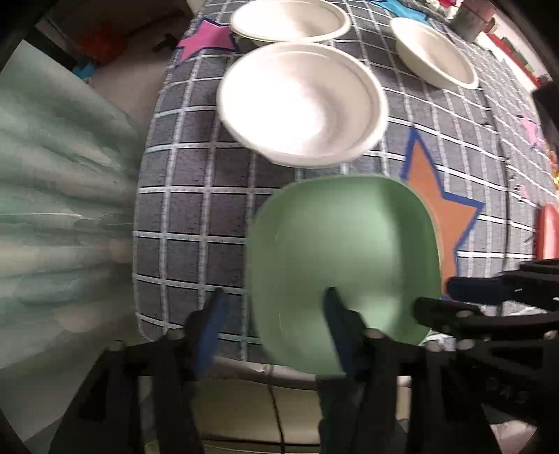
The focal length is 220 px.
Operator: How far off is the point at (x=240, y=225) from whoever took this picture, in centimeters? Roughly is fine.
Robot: 23 cm.
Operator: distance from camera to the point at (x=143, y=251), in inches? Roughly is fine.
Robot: 9 in.
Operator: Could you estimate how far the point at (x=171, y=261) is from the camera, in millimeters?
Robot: 233 mm.
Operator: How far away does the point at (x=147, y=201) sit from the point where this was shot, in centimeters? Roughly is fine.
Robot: 24 cm.
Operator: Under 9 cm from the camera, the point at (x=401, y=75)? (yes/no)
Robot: No.
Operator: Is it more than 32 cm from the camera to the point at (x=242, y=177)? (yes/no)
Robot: No.
